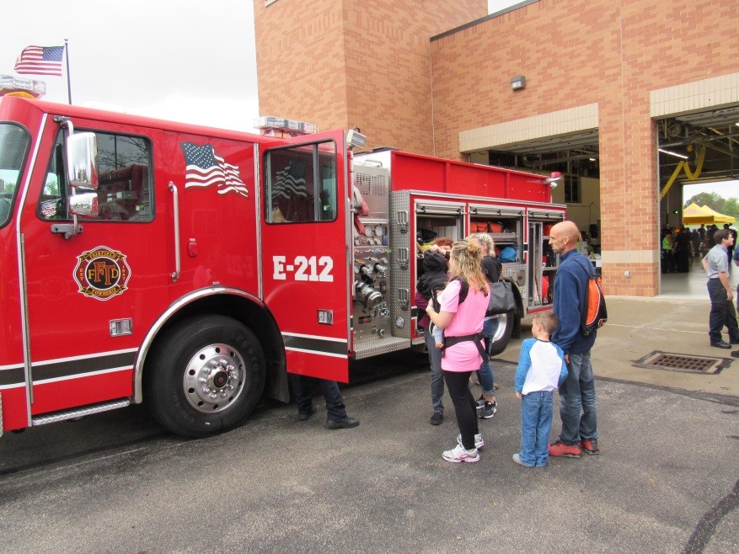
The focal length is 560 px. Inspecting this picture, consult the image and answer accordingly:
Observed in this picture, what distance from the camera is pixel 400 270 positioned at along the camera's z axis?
20.6 feet

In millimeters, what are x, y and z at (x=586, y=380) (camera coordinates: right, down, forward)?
(1612, 772, 4168)

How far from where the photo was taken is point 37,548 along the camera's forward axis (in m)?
3.11

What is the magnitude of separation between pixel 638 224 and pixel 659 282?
57.9 inches

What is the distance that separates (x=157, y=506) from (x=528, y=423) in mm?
2545

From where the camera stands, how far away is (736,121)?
43.1 ft

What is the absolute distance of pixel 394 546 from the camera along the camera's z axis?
9.96 feet

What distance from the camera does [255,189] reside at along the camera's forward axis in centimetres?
514

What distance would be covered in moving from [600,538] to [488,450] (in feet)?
4.34

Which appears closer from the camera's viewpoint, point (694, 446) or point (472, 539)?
point (472, 539)

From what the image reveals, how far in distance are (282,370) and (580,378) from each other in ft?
8.38

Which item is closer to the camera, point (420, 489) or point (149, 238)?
point (420, 489)

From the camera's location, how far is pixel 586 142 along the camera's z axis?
15391 mm

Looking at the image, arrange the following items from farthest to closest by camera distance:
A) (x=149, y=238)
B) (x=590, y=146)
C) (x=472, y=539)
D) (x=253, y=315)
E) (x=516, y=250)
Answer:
(x=590, y=146)
(x=516, y=250)
(x=253, y=315)
(x=149, y=238)
(x=472, y=539)

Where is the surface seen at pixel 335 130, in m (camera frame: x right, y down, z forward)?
(-0.29, -1.27, 4.89)

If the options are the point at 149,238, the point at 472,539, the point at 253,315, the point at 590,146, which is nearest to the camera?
the point at 472,539

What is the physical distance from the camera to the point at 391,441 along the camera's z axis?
4.59 meters

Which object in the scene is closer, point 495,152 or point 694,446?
point 694,446

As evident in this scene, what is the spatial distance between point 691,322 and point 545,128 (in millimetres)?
6133

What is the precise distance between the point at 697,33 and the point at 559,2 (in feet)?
10.8

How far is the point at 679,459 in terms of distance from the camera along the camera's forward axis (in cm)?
412

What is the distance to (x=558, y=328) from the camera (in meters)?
4.01

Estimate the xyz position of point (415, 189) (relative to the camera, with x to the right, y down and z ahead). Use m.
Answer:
(0.53, -1.02, 6.57)
